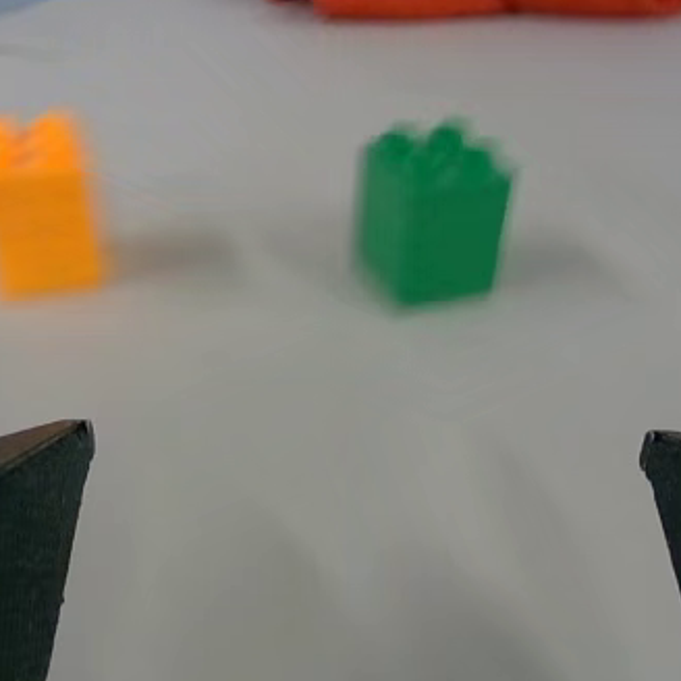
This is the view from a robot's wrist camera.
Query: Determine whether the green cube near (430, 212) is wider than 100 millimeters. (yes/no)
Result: No
